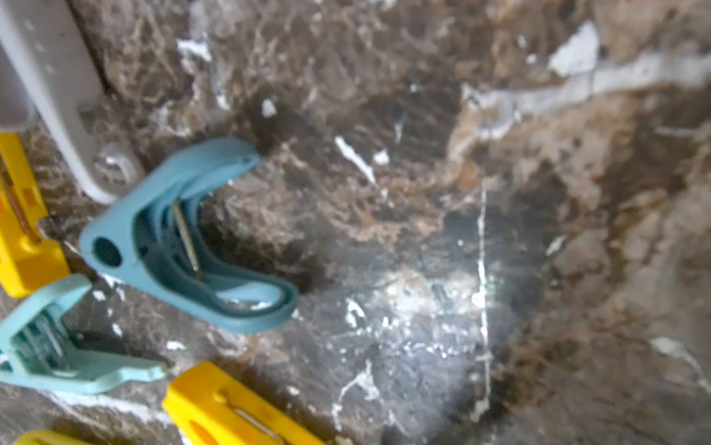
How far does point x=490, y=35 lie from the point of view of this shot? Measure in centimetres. The depth is 6.7 centimetres.
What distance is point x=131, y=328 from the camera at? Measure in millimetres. Depth: 141 millimetres.
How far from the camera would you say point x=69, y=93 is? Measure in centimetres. Close to 11.0 centimetres.
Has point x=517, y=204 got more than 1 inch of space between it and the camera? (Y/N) Y
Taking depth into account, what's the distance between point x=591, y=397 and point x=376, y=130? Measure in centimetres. Looks like 6.1 centimetres.
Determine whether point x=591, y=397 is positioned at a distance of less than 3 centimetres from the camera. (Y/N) N
